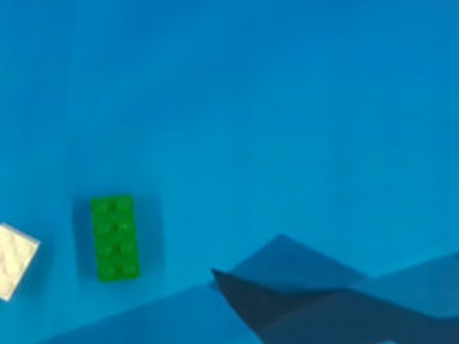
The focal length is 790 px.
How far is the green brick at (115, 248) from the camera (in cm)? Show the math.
Physical span ~ 3.1 cm
Edge pixels: (111, 198), (119, 280)
Span in pixels = sqrt((119 - 111)**2 + (280 - 198)**2) = 82 px
Depth = focal length * physical span / span in pixels = 790 * 3.1 / 82 = 29.9 cm
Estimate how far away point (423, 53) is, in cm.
30.4
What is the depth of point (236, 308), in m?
0.308
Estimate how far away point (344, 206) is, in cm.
30.7
